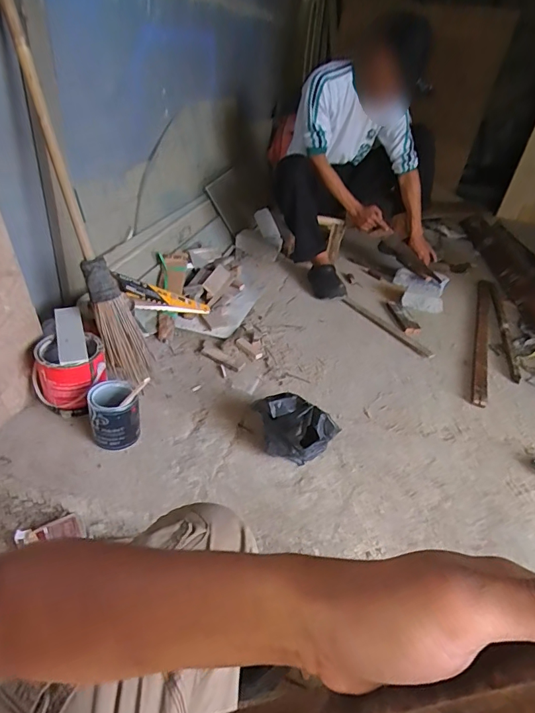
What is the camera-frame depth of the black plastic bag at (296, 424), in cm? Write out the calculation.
Edge pixels: (262, 429), (340, 429)
Real size across the view ≈ 18.1 cm
Apparent size = 340 − 262 = 78 px
Focal length ≈ 440 px
Distance = focal length × real size ÷ apparent size = 440 × 18.1 ÷ 78 = 102.1 cm
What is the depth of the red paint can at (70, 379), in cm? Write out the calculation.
Edge pixels: (84, 332), (84, 408)
Real size across the view ≈ 18.7 cm
Apparent size = 408 − 332 = 76 px
Distance = focal length × real size ÷ apparent size = 440 × 18.7 ÷ 76 = 108.3 cm
